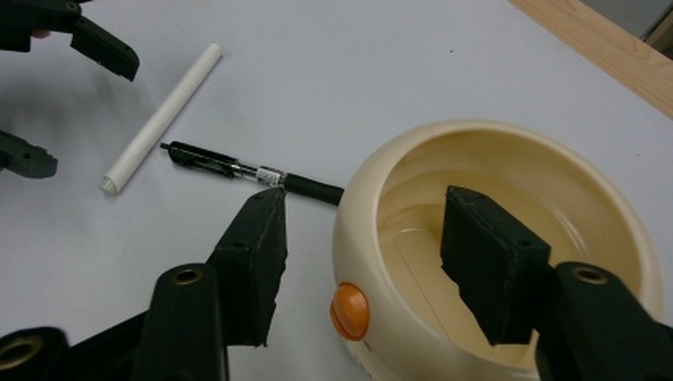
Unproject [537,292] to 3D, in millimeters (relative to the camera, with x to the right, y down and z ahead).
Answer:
(41, 21, 71)

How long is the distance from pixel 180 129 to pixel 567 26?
37.5cm

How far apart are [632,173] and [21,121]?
0.438 meters

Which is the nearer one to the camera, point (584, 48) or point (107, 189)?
point (107, 189)

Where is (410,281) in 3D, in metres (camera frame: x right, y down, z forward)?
(0.041, 0.050, 0.190)

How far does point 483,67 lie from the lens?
28.4 cm

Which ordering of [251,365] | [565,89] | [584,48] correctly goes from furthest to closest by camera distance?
[584,48] → [565,89] → [251,365]

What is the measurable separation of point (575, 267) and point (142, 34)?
0.361 metres

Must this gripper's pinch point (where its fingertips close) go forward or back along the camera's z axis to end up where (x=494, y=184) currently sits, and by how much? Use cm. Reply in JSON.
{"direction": "forward", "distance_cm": 4.6}

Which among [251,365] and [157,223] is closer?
[251,365]

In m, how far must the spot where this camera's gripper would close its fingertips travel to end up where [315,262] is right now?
0.097

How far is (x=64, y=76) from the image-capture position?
279mm

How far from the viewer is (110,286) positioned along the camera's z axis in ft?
0.636

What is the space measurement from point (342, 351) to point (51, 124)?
0.862 feet

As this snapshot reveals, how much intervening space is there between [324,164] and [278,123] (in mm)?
50

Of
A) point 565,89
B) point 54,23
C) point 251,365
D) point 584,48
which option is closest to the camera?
point 251,365

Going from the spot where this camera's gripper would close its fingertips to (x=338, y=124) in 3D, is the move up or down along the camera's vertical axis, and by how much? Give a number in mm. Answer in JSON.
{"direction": "up", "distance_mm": 54}

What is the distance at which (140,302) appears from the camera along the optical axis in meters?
0.189

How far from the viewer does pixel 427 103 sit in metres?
0.263

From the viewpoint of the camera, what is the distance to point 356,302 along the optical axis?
85 mm

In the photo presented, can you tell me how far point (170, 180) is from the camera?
0.229 meters

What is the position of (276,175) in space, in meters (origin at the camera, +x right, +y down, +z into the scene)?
(-0.037, -0.009, 0.217)

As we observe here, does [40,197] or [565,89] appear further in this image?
[565,89]

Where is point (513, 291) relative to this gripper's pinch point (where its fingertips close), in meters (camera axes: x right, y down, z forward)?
(0.027, 0.014, -0.042)

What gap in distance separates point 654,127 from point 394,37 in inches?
8.24

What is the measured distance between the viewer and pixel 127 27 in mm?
311

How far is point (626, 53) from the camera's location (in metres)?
0.321
